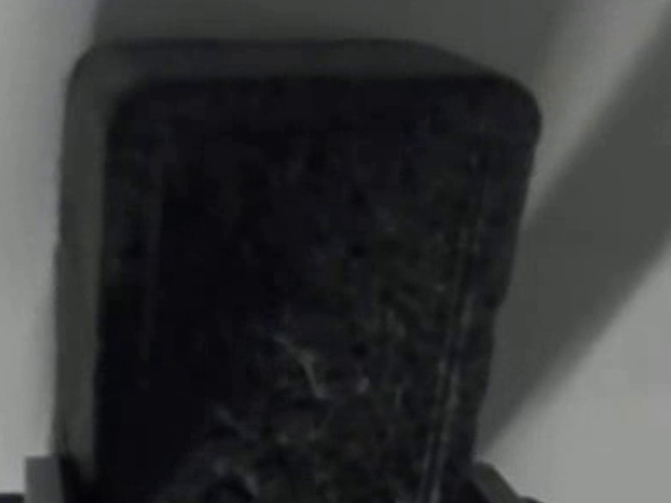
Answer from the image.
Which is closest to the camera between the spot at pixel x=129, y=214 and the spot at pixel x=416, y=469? spot at pixel x=129, y=214
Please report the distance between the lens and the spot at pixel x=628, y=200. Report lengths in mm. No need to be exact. 182
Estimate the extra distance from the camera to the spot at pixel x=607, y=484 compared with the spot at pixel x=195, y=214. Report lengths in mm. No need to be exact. 63
